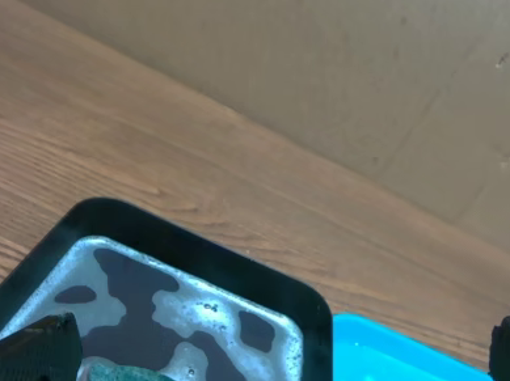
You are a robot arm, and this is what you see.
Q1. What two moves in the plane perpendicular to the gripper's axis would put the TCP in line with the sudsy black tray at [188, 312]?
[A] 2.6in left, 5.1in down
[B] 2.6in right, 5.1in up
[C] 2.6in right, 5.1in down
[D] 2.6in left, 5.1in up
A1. [A]

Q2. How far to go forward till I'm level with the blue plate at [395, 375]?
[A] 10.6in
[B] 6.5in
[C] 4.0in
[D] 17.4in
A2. [B]

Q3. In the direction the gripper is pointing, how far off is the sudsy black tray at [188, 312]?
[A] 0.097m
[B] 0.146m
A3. [B]

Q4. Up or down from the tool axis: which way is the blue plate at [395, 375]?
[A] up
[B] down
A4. [B]

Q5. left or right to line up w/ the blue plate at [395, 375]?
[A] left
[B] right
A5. [B]

